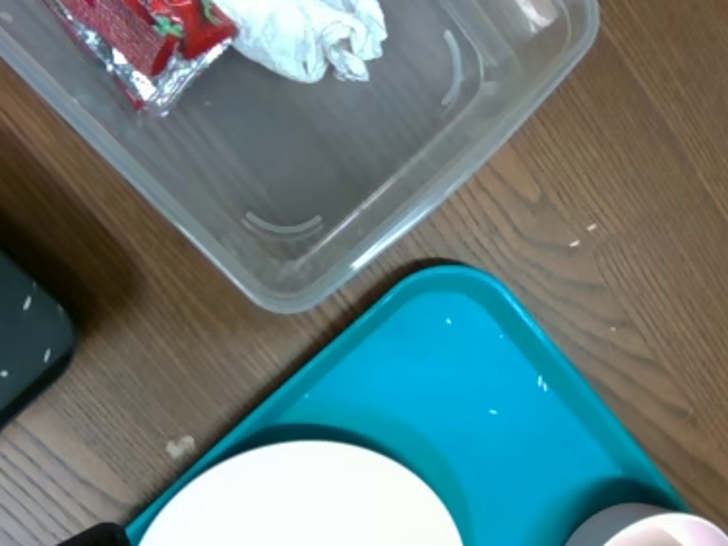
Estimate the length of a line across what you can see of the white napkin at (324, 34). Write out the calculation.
Actual span ≈ 6.5 cm
Opposite edges: (241, 34), (386, 34)
Span in the image = 386 − 241 = 145 px
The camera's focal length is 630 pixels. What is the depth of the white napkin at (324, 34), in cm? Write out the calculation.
Distance from the camera = focal length × actual span / span in the image = 630 × 6.5 / 145 = 28.2 cm
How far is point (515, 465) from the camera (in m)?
0.385
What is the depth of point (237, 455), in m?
0.329
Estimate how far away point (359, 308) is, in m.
0.347
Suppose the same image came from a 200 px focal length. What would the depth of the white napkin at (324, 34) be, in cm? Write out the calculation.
Distance from the camera = focal length × actual span / span in the image = 200 × 6.5 / 145 = 9.0 cm
